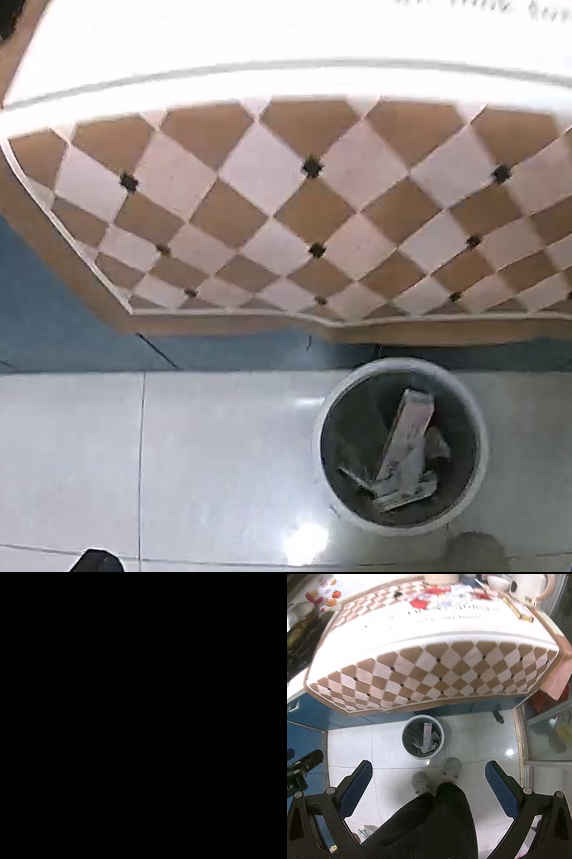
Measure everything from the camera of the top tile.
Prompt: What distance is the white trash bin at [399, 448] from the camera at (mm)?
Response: That's 777 mm.

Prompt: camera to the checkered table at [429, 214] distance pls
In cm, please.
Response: I'd estimate 36.5 cm.

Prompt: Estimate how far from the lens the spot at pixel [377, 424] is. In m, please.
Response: Roughly 0.816 m from the viewpoint.

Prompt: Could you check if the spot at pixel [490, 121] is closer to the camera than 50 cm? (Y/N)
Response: Y

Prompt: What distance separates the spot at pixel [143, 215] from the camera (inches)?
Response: 14.8 in from the camera.

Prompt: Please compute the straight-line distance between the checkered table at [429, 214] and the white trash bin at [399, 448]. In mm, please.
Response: Estimated: 515 mm.

